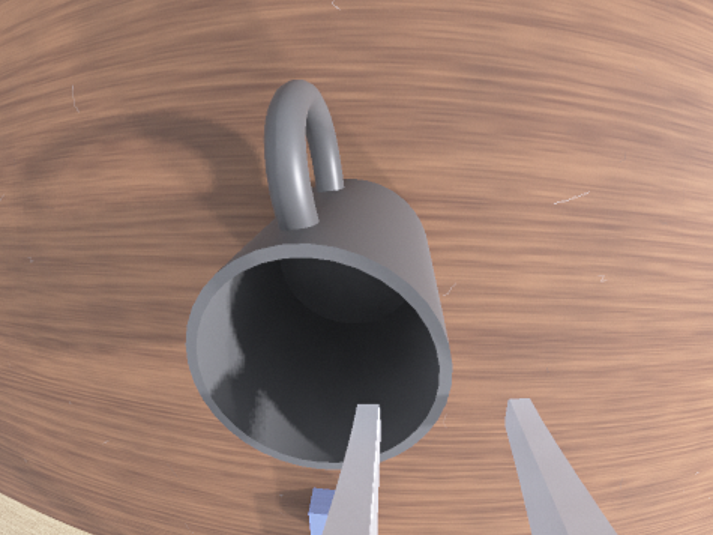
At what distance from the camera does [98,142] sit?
0.168 m

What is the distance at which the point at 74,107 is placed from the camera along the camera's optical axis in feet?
0.533

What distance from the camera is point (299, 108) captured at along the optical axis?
93 millimetres

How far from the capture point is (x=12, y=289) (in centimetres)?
20.5

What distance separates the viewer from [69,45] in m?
0.151

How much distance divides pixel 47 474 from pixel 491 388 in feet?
1.276

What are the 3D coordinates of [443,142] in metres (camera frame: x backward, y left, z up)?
(-0.156, -0.034, 0.049)

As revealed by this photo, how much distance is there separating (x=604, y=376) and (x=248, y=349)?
0.178 metres

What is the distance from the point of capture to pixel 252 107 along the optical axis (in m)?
0.158

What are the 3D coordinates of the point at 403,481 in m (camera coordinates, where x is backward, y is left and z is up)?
(-0.224, -0.026, -0.127)

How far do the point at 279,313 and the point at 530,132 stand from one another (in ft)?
0.403

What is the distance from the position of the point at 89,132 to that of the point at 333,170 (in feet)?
0.424

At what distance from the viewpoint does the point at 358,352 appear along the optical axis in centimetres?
16.0

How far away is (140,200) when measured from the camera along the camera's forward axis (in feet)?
0.579
